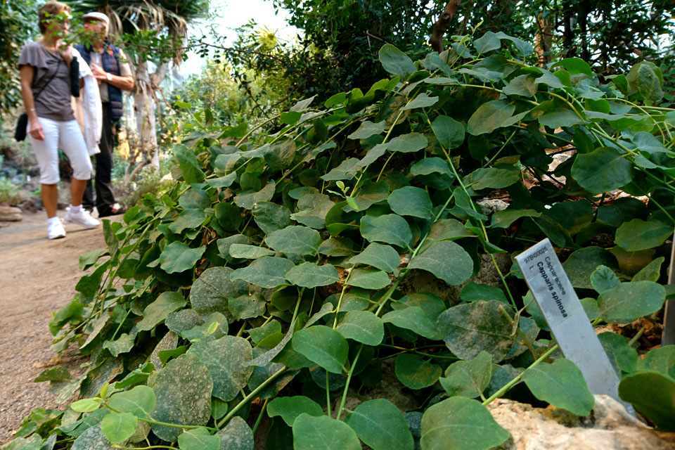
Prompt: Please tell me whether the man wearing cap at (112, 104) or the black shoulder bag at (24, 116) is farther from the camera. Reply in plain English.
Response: Out of the man wearing cap at (112, 104) and the black shoulder bag at (24, 116), the one further from the camera is the man wearing cap.

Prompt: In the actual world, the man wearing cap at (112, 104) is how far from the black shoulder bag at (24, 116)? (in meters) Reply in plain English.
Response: The man wearing cap at (112, 104) and the black shoulder bag at (24, 116) sit about 0.76m from each other.

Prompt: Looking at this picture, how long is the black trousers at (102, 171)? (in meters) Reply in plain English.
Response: The true length of the black trousers at (102, 171), not its pixel size, is 0.94m.

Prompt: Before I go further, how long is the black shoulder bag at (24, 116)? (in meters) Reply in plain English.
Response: The physical length of the black shoulder bag at (24, 116) comes to roughly 0.65m.

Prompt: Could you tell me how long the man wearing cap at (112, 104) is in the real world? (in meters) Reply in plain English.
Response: In real life, the man wearing cap at (112, 104) is about 1.60m long.

